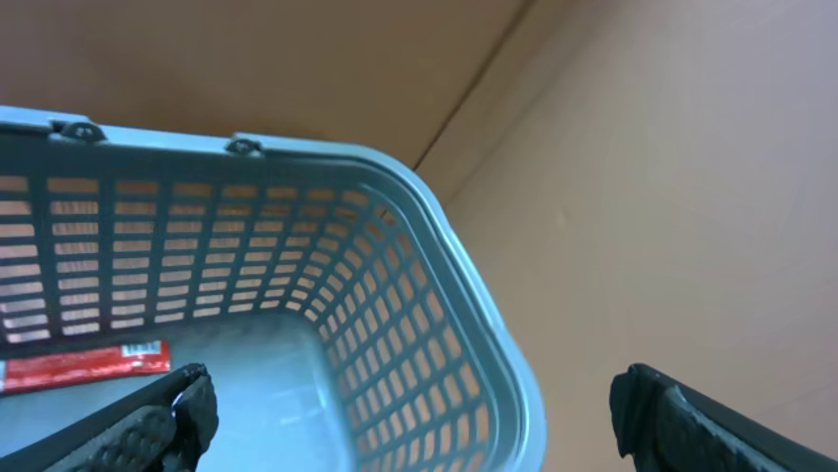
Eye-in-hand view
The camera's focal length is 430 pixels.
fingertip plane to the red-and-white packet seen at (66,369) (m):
0.217
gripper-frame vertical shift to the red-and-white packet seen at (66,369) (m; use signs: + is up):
-0.202
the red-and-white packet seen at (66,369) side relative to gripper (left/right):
left
